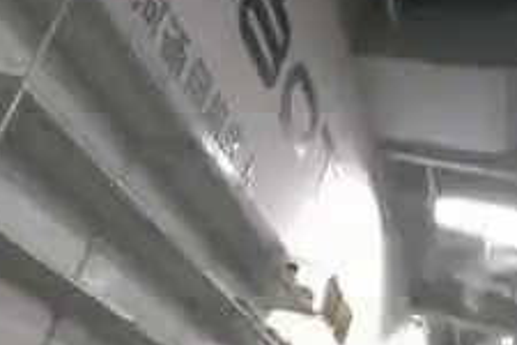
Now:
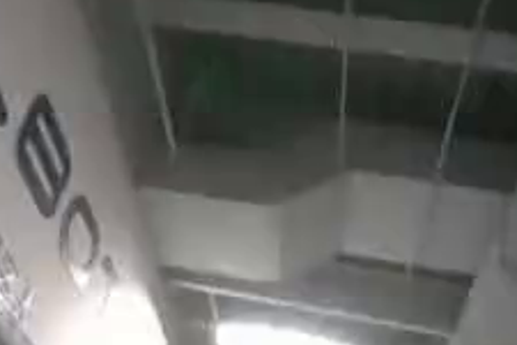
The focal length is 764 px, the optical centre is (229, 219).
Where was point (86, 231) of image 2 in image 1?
[305, 101]
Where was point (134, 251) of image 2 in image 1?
[352, 122]
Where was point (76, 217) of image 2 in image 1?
[296, 87]
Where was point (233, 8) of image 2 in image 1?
out of view
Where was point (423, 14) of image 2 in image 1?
out of view
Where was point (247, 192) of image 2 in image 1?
[472, 56]
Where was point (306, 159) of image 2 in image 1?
out of view
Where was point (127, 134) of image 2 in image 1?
[346, 0]
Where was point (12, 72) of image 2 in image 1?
out of view
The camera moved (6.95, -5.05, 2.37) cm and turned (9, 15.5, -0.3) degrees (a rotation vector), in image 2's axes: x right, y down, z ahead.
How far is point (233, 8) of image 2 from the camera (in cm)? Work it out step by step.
In image 1: out of view, so can't triangulate
Estimated depth: about 395.0 cm
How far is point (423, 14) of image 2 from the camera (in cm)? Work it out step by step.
In image 1: out of view, so can't triangulate
Estimated depth: about 358.2 cm
